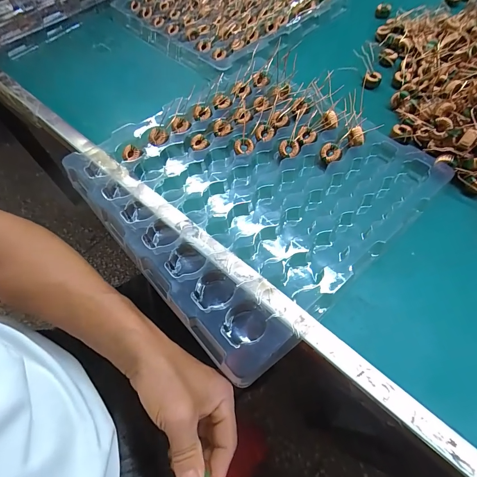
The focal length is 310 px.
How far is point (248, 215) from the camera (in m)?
0.303
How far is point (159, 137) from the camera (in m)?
0.341
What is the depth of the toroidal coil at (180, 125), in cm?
35.2
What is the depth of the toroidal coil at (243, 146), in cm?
33.5
